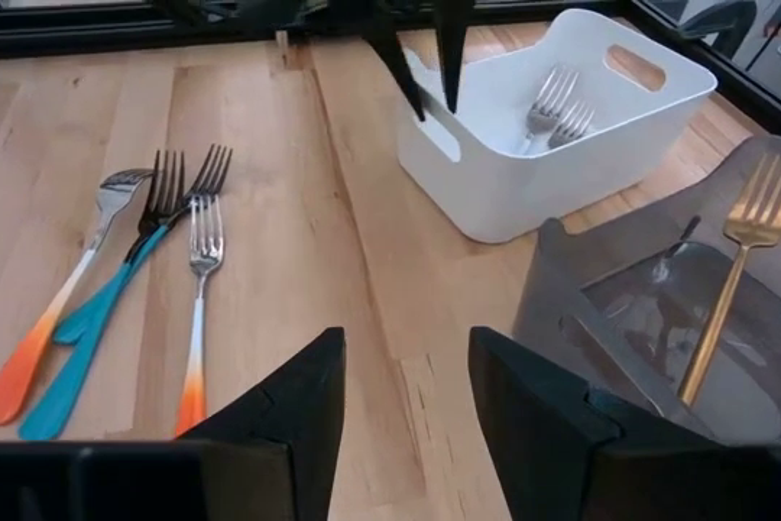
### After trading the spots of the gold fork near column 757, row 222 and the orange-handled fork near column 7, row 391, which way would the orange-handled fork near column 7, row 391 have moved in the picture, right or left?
right

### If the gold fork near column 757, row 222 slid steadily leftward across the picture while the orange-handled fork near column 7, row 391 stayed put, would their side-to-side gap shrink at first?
yes

